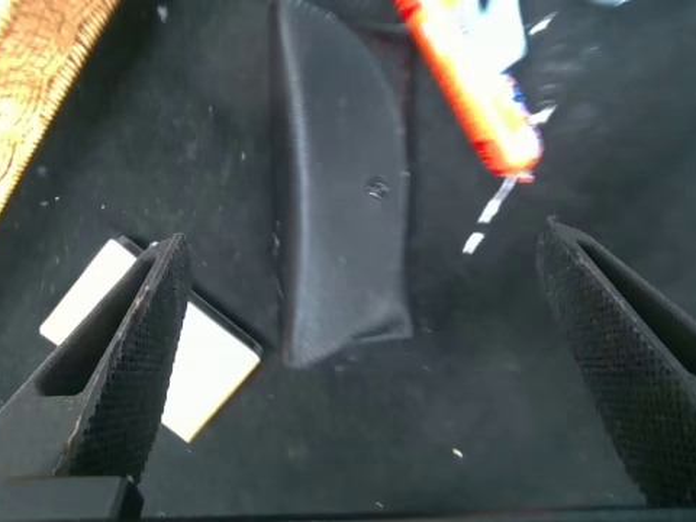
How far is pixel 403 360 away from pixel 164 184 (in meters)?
0.158

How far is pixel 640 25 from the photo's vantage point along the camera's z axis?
245 millimetres

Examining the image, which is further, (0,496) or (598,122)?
(598,122)

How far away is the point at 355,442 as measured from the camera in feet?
0.874

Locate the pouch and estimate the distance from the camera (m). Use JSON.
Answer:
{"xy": [335, 218], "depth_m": 0.213}

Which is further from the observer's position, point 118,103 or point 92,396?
point 118,103

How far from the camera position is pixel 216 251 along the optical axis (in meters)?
0.248

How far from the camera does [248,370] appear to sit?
243 millimetres

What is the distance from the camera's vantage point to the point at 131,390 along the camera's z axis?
8.2 cm

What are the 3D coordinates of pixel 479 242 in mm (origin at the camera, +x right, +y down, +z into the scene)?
(70, -10, 256)

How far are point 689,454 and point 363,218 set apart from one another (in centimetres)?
15.9

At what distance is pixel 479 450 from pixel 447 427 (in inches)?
0.96

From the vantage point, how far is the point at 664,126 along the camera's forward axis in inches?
9.95

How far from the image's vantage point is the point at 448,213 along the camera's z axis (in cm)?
25.3

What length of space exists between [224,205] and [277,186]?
1.58 inches

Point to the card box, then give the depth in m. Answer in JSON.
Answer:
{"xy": [197, 377], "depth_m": 0.241}

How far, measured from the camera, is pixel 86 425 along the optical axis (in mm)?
66

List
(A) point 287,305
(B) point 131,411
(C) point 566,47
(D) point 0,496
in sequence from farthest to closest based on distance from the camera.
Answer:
(C) point 566,47 > (A) point 287,305 > (B) point 131,411 > (D) point 0,496

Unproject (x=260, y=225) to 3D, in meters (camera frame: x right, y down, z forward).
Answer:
(-0.047, -0.019, 0.247)
